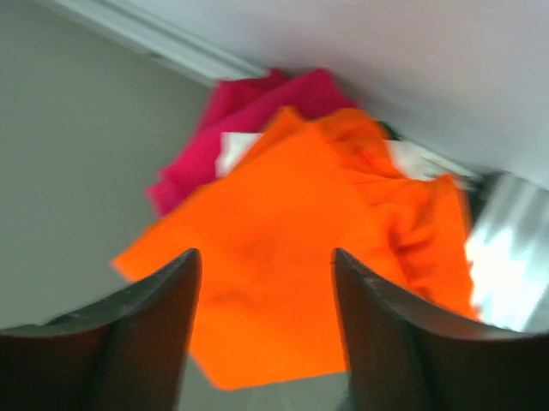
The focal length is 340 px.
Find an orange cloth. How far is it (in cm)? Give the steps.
Location: (317, 187)
Endpoints: (199, 363), (416, 180)
Span in the image = √((416 − 199)² + (363 − 180)²) = 284 px
True span ≈ 22.7 cm
Depth = focal length × true span ÷ span in the image = 340 × 22.7 ÷ 284 = 27.2 cm
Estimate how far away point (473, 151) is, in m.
0.366
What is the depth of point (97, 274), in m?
0.413
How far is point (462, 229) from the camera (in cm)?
24.1
